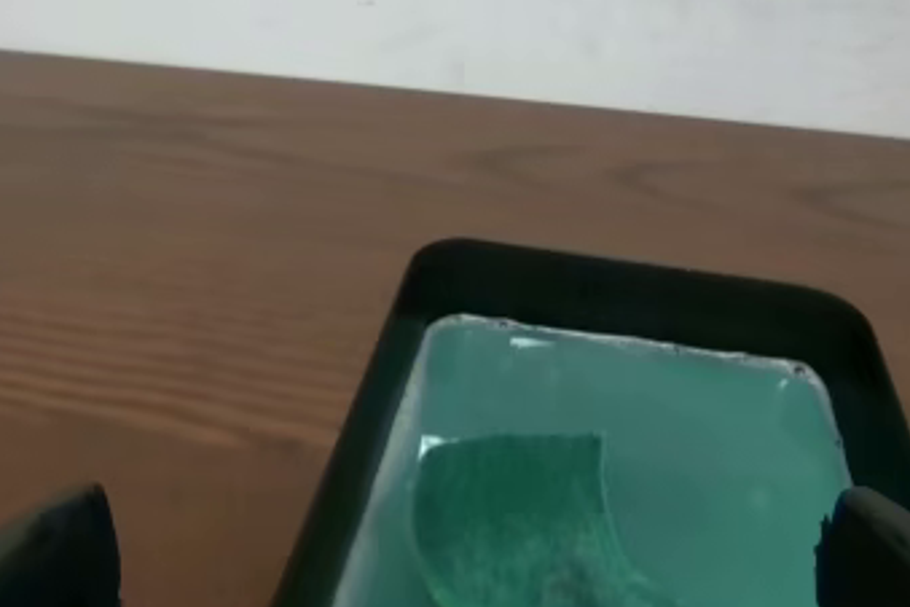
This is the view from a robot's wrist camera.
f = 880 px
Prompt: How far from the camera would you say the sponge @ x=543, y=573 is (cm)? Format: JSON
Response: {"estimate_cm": 28.0}

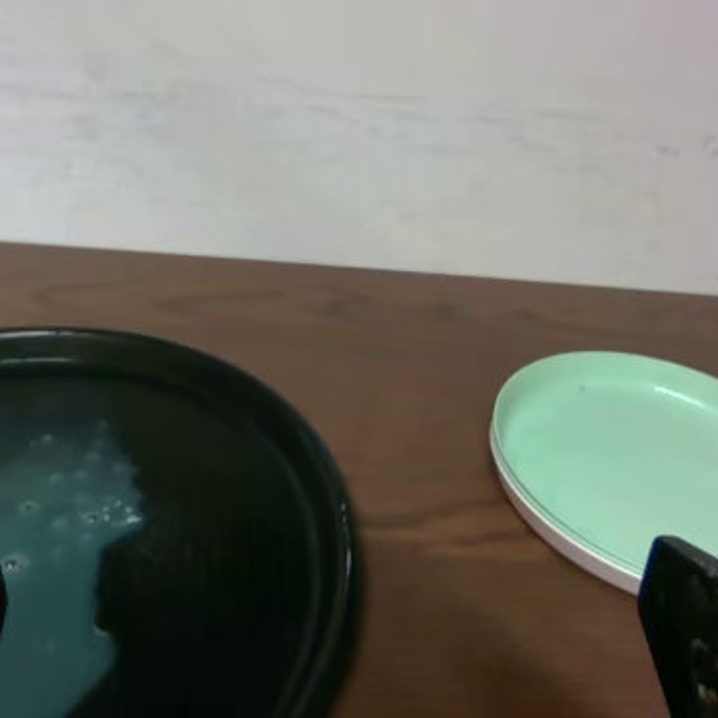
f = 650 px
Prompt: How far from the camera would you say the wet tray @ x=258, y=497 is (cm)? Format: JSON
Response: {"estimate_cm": 34.6}

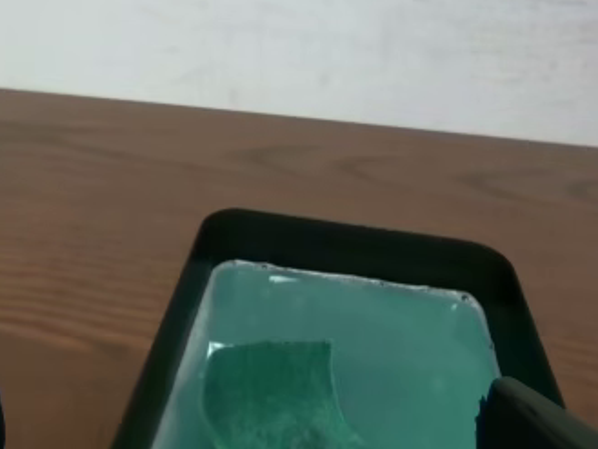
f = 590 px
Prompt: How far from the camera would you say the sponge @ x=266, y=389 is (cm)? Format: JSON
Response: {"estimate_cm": 30.2}

